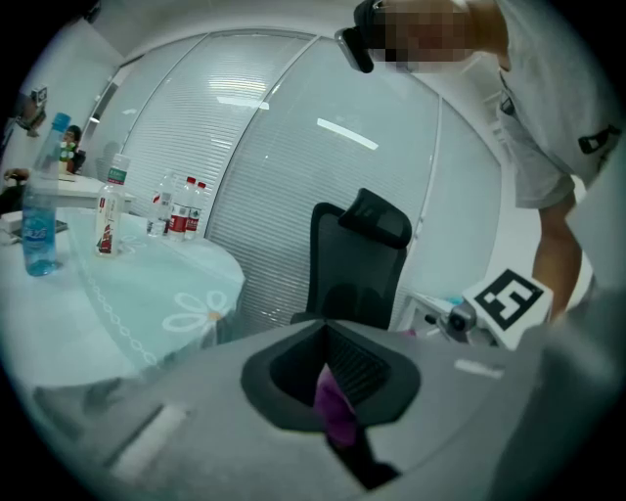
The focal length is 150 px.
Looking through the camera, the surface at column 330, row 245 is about 51.8 centimeters away.
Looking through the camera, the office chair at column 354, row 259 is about 55.4 centimeters away.
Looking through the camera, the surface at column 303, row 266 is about 71.1 centimeters away.
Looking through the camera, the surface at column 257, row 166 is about 62.6 centimeters away.
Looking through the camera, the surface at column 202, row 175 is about 57.7 centimeters away.
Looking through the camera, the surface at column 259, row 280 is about 69.9 centimeters away.
